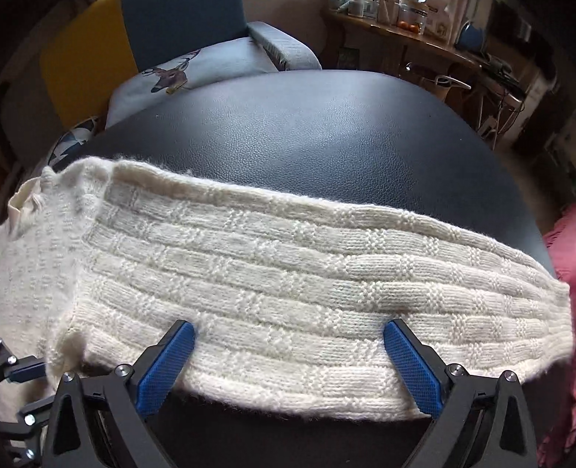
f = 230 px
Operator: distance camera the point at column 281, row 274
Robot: around 12 centimetres
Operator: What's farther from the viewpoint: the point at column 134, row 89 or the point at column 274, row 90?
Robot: the point at column 134, row 89
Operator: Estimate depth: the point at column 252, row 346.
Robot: around 10 centimetres
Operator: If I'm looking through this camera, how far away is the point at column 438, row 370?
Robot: around 6 centimetres
